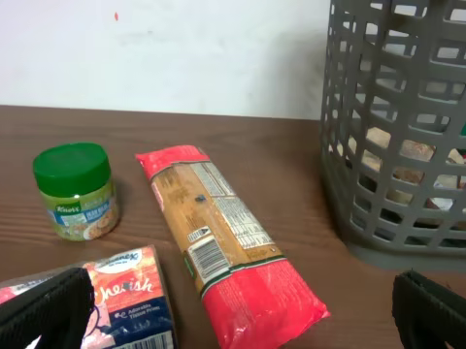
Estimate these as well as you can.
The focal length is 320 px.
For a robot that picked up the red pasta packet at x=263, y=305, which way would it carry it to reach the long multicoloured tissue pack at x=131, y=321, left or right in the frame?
left
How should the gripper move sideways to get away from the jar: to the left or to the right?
right
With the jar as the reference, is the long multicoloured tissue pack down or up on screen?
down
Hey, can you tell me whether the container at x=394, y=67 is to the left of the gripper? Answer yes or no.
no
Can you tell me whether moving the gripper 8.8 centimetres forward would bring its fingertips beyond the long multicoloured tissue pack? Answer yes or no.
yes
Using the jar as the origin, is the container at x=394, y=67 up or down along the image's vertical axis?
up
